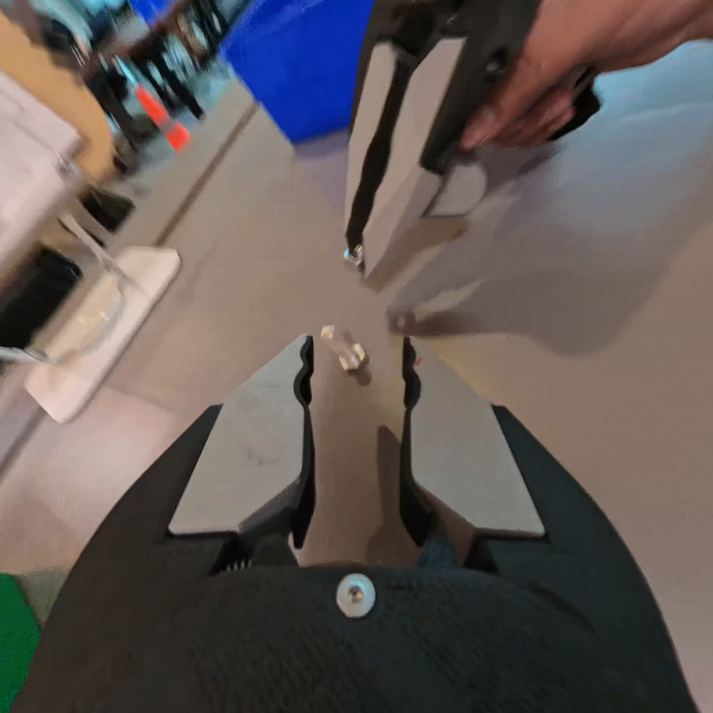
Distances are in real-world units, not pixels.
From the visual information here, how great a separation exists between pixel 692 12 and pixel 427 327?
6.43 inches

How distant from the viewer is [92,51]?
3191mm

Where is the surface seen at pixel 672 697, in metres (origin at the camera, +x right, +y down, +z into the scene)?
(0.042, 0.046, 0.041)

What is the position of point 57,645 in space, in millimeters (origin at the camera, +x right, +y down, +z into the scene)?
(-44, 42, 47)

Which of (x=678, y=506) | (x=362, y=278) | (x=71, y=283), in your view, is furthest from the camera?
(x=71, y=283)

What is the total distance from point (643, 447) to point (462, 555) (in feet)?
0.384

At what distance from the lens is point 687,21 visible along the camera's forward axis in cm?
13.8

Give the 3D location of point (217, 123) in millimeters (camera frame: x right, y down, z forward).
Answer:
(-234, -396, 574)

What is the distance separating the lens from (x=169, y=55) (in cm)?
396.7

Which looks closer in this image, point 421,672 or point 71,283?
point 421,672

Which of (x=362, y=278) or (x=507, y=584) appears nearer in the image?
(x=507, y=584)

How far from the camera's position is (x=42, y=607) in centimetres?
23.6

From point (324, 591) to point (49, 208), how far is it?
367 millimetres

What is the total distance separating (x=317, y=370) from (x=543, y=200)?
18.2cm

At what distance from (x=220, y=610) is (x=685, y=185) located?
26.3 cm

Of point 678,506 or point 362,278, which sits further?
point 362,278

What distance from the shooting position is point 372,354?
0.695 feet

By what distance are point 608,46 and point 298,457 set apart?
0.648ft

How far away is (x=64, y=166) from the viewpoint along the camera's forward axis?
27.7 cm

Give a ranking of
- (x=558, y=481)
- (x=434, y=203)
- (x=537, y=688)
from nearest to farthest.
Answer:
(x=537, y=688) < (x=558, y=481) < (x=434, y=203)

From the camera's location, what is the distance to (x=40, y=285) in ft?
4.976

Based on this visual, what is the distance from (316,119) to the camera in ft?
1.191

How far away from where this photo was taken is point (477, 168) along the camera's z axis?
6.48 inches
